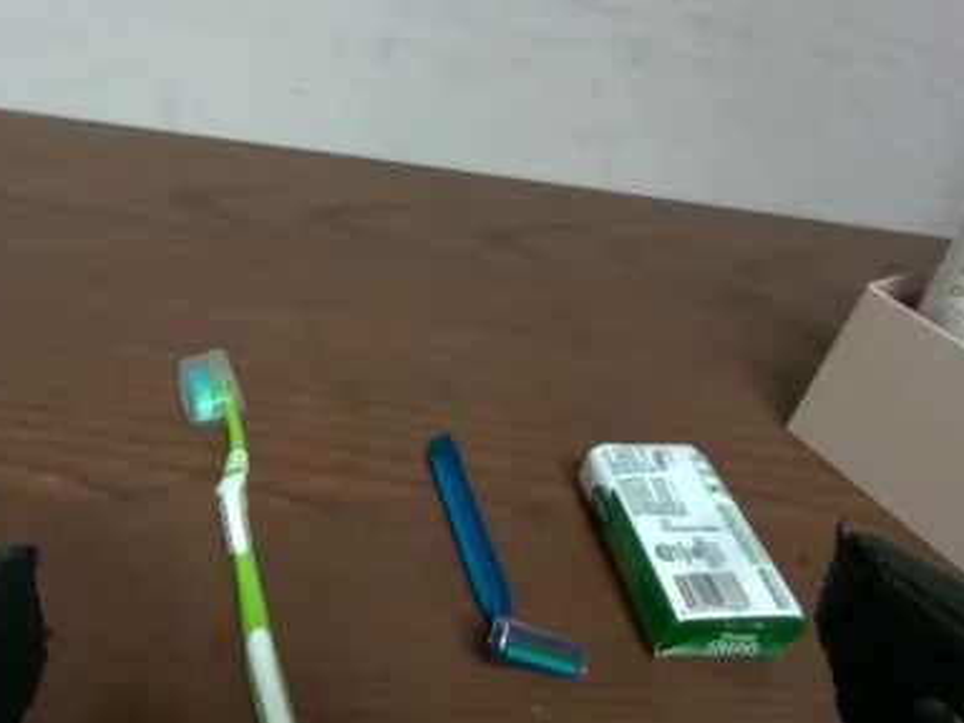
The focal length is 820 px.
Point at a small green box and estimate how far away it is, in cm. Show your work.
Position in the image: (708, 593)
Edges: (634, 445), (738, 652)
Apparent size = √((738 − 634)² + (652 − 445)²) = 232 px
Real size ≈ 8.6 cm
Depth = focal length × real size / apparent size = 820 × 8.6 / 232 = 30.4 cm
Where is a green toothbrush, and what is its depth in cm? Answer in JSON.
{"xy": [212, 394], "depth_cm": 34.6}
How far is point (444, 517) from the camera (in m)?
0.330
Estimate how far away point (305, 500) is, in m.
0.323
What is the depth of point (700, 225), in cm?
64.1
